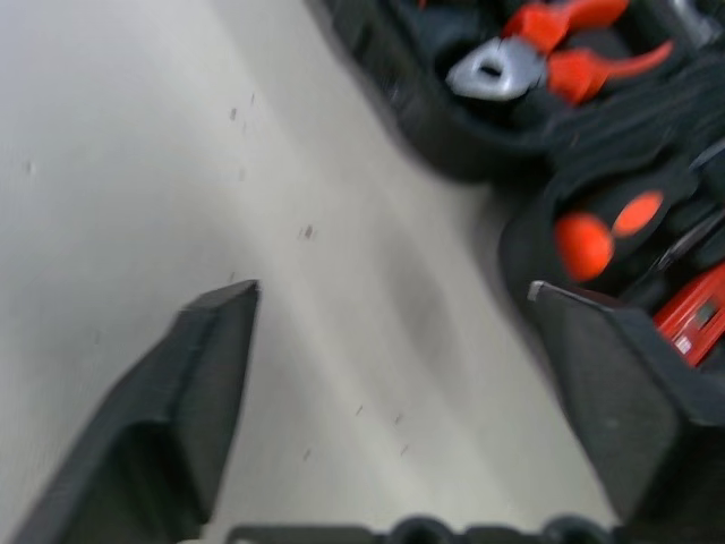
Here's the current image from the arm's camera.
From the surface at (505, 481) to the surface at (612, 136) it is 12 cm.
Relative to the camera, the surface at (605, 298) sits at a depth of 9 cm.
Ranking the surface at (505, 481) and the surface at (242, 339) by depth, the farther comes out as the surface at (505, 481).
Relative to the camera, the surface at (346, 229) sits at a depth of 14 cm.
